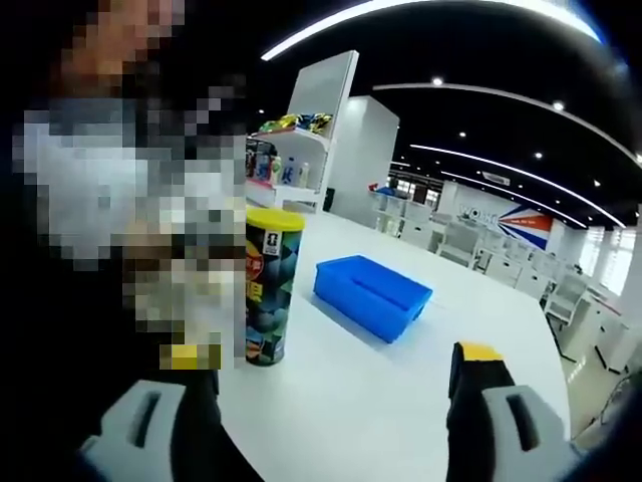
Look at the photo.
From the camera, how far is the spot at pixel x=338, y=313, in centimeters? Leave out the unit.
42.3
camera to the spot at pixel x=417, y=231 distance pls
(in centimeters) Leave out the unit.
247.0
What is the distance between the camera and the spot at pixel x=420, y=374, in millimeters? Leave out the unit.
283
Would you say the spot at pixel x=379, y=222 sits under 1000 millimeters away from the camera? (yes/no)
no
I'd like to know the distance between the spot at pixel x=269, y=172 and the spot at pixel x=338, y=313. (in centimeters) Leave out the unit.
117.5
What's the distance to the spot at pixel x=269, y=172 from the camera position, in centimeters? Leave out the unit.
132.4
